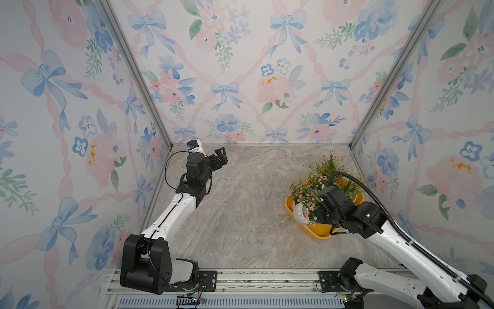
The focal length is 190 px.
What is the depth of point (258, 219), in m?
0.922
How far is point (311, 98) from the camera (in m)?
1.019
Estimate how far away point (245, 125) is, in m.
1.157
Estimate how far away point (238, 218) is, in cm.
92.3
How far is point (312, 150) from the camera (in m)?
1.206
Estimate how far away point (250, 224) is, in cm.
90.5
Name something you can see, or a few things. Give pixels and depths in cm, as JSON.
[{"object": "potted plant pink front", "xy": [303, 207], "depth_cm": 72.8}, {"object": "potted plant orange red flowers", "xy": [352, 190], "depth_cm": 87.4}, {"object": "potted plant pink flowers", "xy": [309, 186], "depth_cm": 83.9}]
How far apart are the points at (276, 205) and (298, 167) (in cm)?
28.6
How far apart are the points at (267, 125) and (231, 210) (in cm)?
54.7
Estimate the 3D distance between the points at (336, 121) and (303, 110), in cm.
22.9
